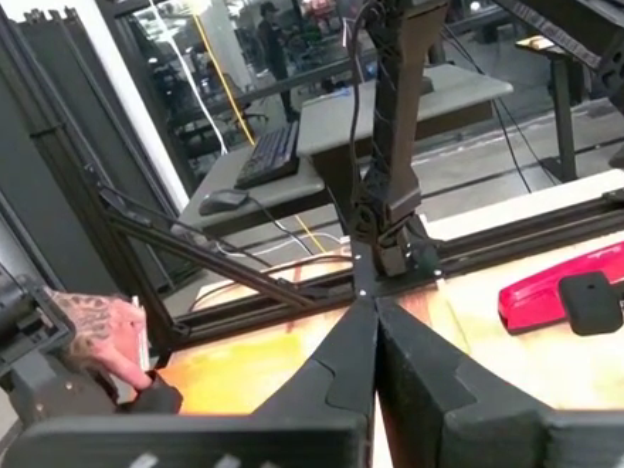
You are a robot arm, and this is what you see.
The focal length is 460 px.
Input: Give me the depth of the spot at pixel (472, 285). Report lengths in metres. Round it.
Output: 0.6 m
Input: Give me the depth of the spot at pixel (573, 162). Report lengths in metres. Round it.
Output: 2.5 m
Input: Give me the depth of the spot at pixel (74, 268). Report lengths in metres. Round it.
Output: 2.8 m
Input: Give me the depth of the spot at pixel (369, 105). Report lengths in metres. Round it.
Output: 1.1 m
